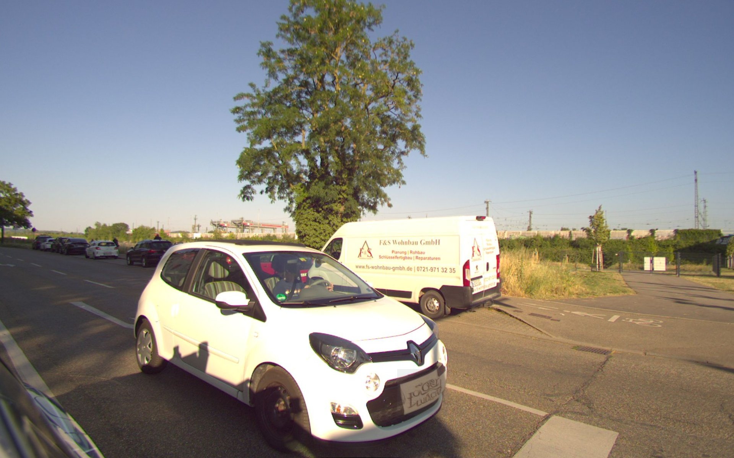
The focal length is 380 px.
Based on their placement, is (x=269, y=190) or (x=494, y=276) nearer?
(x=494, y=276)

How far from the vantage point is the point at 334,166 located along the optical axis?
1882cm

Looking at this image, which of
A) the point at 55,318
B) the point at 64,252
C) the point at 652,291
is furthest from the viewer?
the point at 64,252

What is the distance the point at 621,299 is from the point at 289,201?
1761 cm

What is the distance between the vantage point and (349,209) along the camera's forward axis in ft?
69.0

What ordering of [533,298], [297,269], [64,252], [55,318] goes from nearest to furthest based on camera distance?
[297,269]
[55,318]
[533,298]
[64,252]

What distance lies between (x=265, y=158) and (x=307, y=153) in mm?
2749

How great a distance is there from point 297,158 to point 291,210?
3.36 meters

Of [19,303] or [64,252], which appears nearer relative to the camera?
[19,303]

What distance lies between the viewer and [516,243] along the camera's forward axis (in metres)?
13.9

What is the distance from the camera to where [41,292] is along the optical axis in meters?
10.3

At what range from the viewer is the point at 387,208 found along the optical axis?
22028 mm

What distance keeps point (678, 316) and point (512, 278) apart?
439cm

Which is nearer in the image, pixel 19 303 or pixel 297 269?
pixel 297 269

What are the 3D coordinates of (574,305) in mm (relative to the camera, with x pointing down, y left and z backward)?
(2213, -6200, -11115)

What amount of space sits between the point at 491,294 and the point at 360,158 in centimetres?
1293

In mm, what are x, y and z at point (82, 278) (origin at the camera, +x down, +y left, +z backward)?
(1983, 11305, -15480)

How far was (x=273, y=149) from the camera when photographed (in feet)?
78.9

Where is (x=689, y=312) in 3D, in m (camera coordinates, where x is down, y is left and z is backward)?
(2.20, -8.74, -10.16)

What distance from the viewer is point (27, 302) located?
28.2 ft

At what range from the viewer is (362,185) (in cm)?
2049

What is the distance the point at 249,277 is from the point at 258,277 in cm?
26

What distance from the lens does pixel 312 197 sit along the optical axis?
836 inches
